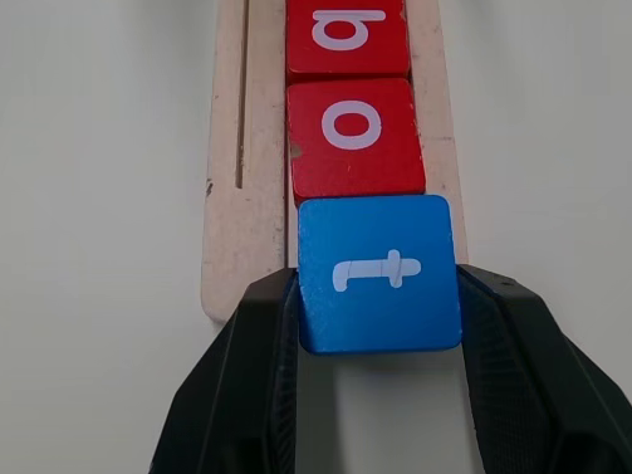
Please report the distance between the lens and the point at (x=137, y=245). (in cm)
11.5

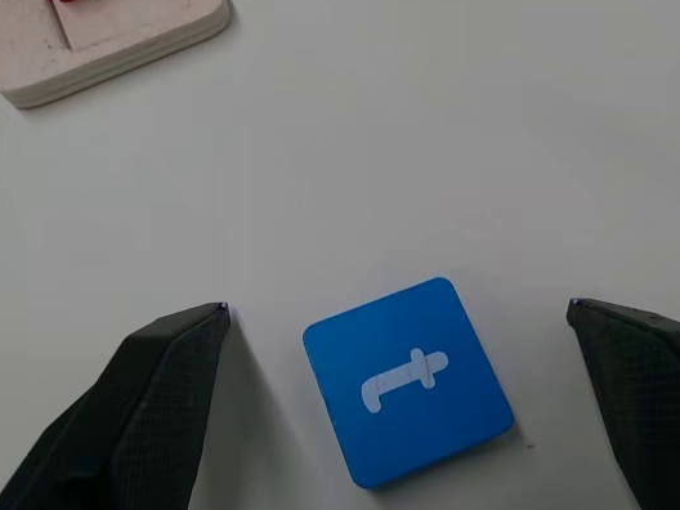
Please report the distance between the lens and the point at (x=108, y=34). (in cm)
12.8

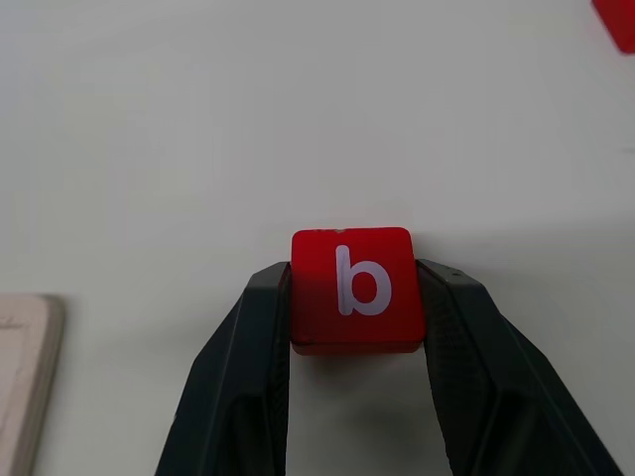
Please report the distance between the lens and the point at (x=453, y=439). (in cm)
7.1

